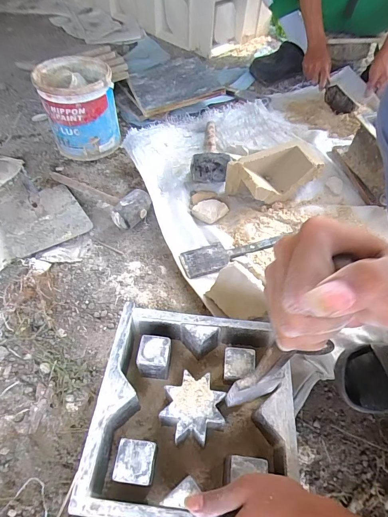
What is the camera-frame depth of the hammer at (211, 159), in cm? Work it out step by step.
Edge pixels: (213, 122), (195, 182)
Actual size across the line of sight ≈ 17.0 cm
Size in pixels = √((213 - 195)² + (182 - 122)²) = 63 px
Focal length ≈ 320 px
Distance from the camera = focal length · actual size / size in pixels = 320 · 17.0 / 63 = 86.3 cm
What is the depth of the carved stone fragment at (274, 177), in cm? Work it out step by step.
Edge pixels: (224, 192), (324, 162)
Actual size across the line of sight ≈ 24.9 cm
Size in pixels = √((324 - 224)² + (192 - 162)²) = 104 px
Distance from the camera = focal length · actual size / size in pixels = 320 · 24.9 / 104 = 76.6 cm
